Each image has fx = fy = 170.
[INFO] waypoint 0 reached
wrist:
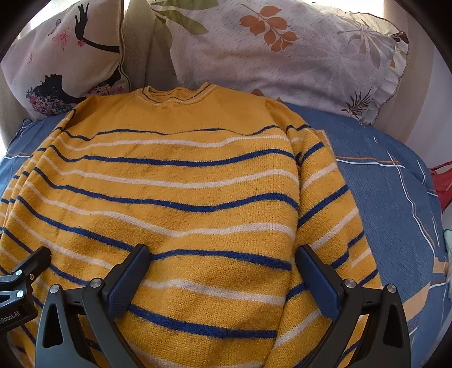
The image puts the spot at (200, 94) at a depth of 226 mm.
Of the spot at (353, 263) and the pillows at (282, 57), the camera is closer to the spot at (353, 263).
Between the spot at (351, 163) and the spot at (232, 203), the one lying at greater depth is the spot at (351, 163).
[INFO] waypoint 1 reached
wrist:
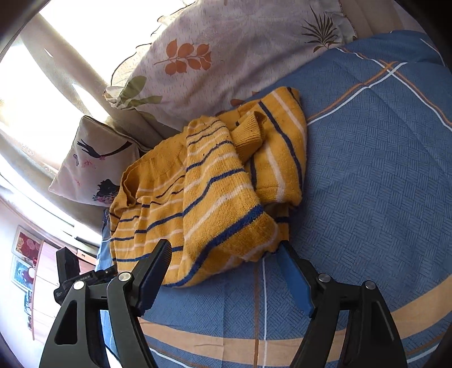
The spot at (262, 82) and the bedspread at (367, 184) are 248 mm apart.
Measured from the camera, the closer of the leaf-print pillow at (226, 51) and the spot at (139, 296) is the spot at (139, 296).
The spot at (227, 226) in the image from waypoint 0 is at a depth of 102 mm.
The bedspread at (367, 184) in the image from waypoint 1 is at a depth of 99 mm.
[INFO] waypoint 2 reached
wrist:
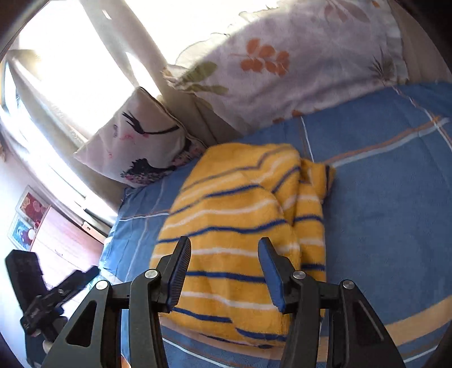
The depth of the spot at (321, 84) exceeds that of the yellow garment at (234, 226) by 69 mm.
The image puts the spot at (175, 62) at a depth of 257 mm.
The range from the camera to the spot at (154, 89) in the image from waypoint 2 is 344 mm.
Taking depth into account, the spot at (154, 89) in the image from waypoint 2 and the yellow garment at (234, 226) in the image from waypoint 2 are 385 mm apart.
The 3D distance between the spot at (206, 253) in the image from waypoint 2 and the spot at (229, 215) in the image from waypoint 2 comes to 43 mm.
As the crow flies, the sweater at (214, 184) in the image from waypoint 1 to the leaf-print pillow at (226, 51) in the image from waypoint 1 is 226 mm.
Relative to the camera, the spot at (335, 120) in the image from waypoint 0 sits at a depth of 237 mm.
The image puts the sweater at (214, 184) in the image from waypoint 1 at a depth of 124 mm.
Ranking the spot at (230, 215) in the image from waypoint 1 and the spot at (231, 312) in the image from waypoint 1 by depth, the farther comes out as the spot at (231, 312) in the image from waypoint 1.
